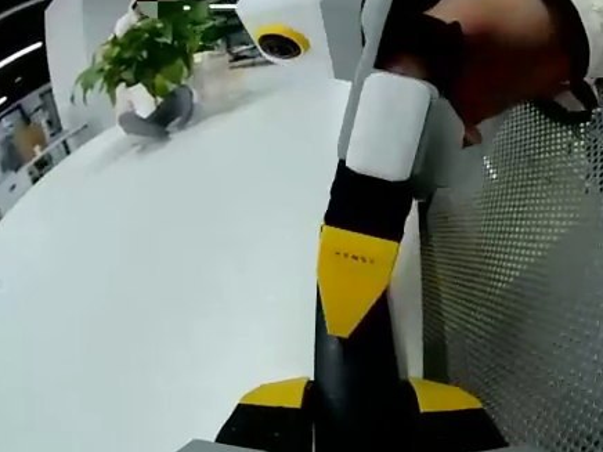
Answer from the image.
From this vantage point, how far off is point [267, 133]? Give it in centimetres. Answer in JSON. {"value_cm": 41.5}
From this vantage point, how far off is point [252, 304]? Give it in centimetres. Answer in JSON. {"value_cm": 17.2}
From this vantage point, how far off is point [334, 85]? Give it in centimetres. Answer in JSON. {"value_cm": 64.7}
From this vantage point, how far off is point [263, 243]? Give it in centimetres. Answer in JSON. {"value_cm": 21.6}
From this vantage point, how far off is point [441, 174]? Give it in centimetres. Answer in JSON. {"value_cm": 8.4}
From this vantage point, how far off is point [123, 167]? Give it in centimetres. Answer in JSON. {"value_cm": 44.6}
